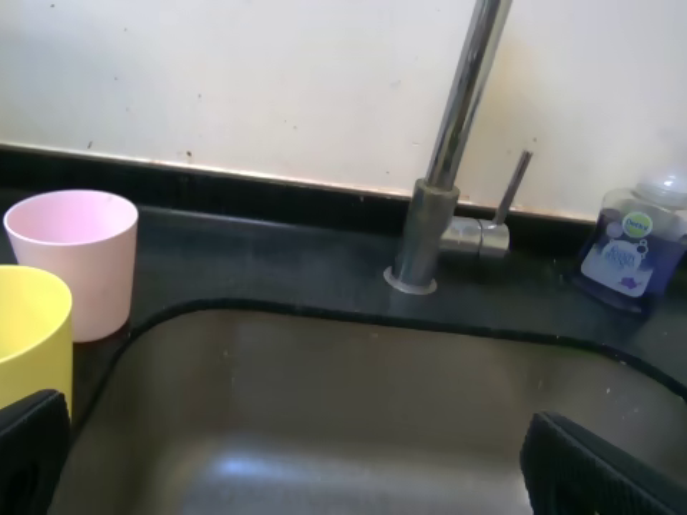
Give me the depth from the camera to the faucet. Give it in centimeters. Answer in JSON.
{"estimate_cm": 37}
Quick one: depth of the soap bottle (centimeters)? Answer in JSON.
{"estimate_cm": 40}
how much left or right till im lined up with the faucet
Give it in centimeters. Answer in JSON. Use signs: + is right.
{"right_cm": 11}
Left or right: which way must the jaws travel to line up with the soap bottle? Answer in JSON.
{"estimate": "right"}
